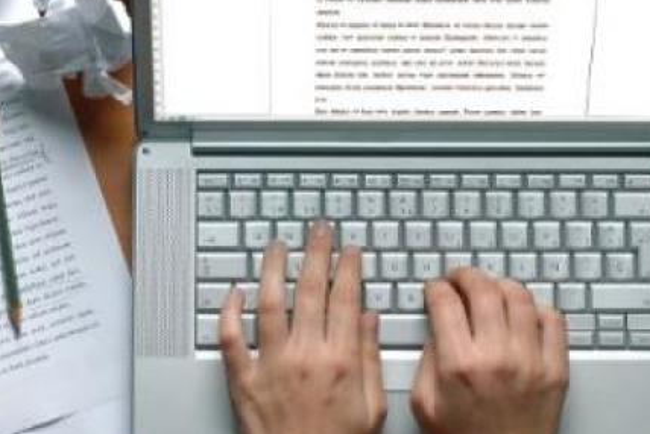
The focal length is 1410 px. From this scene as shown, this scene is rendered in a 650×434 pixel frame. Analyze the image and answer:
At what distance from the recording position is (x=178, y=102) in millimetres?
769

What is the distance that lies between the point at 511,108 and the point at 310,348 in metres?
0.17

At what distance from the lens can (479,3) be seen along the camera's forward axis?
0.76m

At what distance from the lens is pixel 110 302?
809mm

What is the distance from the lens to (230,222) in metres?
0.78

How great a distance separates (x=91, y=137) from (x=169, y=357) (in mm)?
140

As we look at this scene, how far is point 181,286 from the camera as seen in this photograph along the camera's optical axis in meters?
0.77

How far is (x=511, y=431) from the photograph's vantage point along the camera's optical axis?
0.76m

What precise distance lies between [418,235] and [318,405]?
108mm

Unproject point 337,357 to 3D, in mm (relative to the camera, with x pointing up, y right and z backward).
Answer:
(-76, 7, -762)

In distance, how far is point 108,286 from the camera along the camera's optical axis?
81 centimetres

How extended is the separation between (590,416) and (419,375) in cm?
10

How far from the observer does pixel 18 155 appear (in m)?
0.80

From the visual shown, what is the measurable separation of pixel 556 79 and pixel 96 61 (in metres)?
0.26

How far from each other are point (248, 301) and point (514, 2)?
0.71 ft

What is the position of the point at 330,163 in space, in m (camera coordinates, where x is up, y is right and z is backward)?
(0.03, 0.00, -0.78)

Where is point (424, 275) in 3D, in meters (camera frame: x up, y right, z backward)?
(-0.03, 0.05, -0.78)

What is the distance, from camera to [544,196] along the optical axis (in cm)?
79
